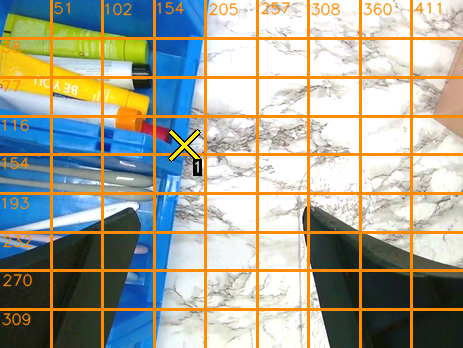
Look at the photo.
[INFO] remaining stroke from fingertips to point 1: 0.13 m
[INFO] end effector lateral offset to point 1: Left 0.04 m
